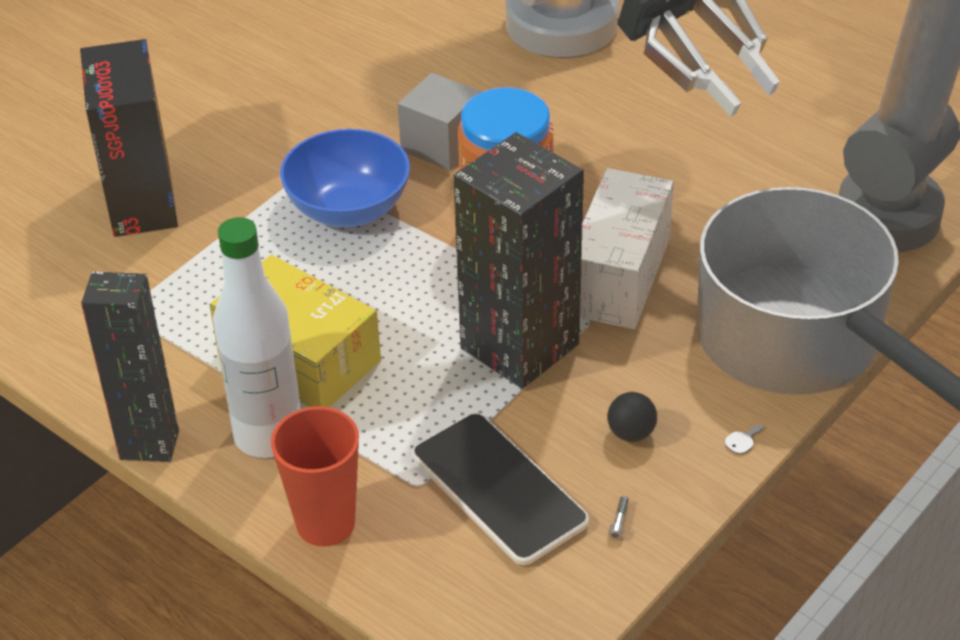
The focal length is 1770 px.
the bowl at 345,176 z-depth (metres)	1.76
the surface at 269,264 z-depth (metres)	1.58
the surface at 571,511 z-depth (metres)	1.44
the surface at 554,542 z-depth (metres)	1.42
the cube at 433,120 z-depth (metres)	1.74
